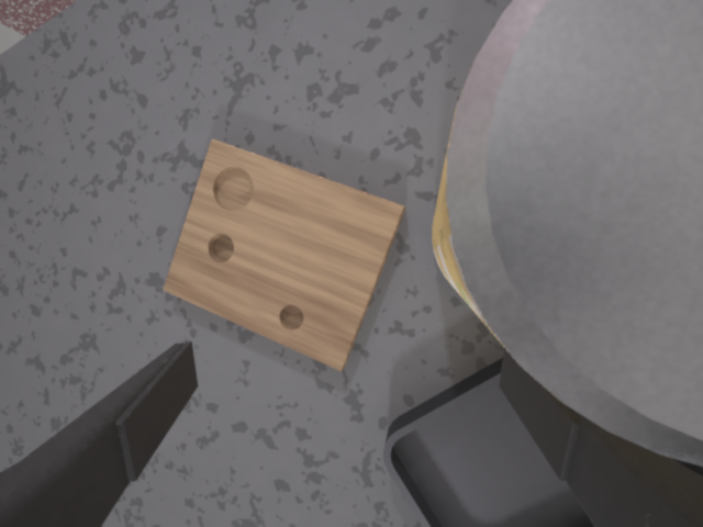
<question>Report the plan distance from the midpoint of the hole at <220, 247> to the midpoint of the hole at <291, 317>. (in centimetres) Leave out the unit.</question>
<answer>4.8</answer>
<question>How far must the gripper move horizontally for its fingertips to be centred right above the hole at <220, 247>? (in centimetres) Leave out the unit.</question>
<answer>8.2</answer>
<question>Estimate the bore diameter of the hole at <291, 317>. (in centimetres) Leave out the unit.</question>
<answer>1.2</answer>
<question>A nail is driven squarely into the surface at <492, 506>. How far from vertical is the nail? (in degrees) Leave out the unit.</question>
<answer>0</answer>
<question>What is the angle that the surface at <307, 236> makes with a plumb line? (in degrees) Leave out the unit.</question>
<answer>90</answer>
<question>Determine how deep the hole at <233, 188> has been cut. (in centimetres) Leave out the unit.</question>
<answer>0.3</answer>
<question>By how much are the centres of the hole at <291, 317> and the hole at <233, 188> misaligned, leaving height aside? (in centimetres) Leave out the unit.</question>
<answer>6.7</answer>
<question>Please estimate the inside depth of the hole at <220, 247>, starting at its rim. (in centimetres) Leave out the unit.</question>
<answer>0.6</answer>
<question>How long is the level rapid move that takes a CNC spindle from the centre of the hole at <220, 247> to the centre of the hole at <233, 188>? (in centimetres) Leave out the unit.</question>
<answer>2.9</answer>
